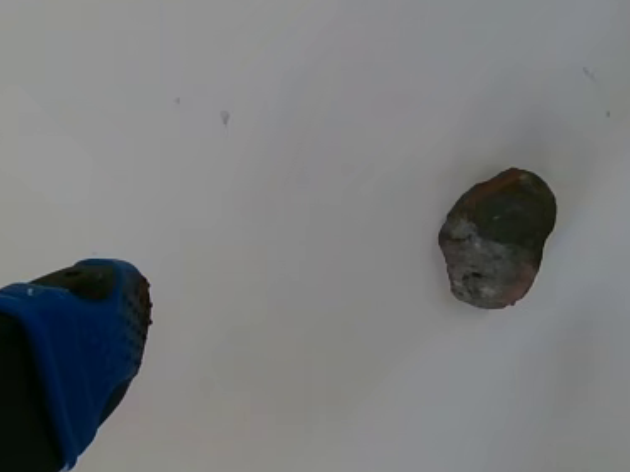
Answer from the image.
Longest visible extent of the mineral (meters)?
0.028 m
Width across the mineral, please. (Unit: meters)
0.019 m
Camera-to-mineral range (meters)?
0.126 m
